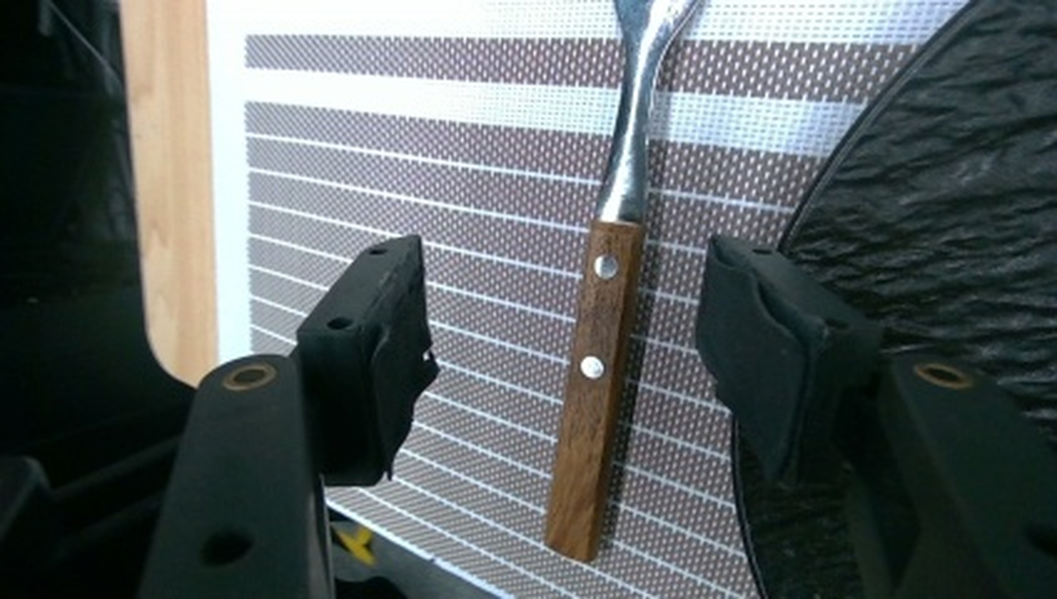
- What gripper opening do I need for the wooden handle?
- approx. 14 millimetres
- Estimate the camera's range to the wooden handle.
- approx. 138 millimetres
